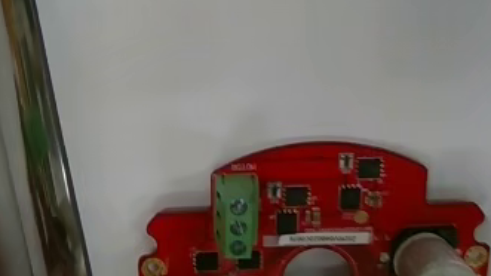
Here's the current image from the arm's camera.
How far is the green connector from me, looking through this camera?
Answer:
around 141 millimetres
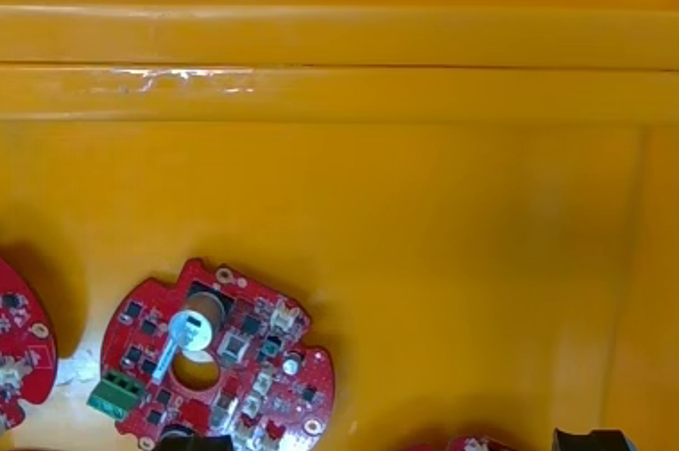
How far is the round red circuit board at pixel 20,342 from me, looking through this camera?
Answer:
around 253 millimetres
